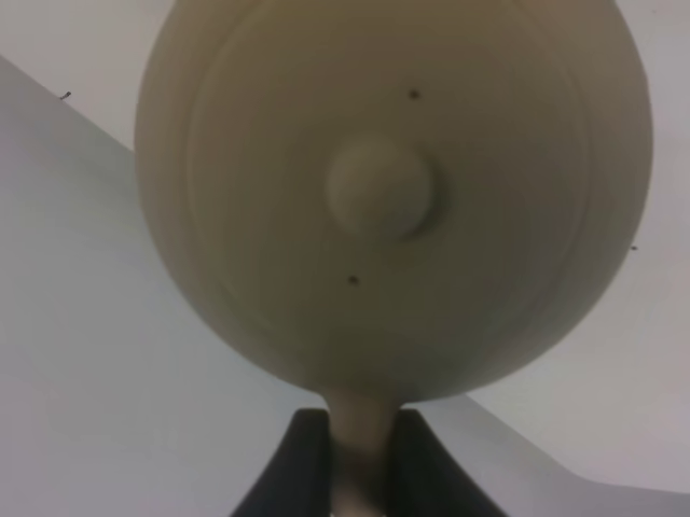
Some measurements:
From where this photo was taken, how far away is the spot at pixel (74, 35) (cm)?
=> 25.8 cm
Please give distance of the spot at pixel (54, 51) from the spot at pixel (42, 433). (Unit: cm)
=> 18.8 cm
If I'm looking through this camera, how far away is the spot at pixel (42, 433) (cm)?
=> 33.4 cm
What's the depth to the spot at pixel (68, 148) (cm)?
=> 32.0 cm
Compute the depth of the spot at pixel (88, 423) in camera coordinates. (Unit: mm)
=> 341 mm
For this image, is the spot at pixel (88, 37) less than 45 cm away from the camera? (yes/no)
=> yes
